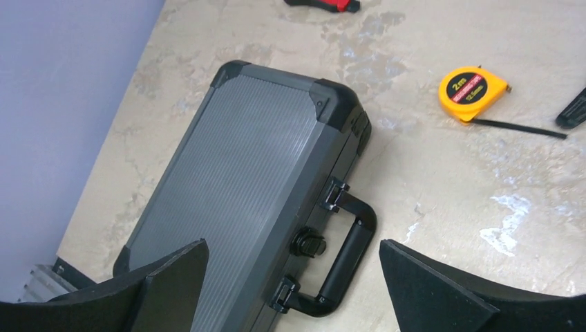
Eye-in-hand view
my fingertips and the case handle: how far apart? approximately 21.2 centimeters
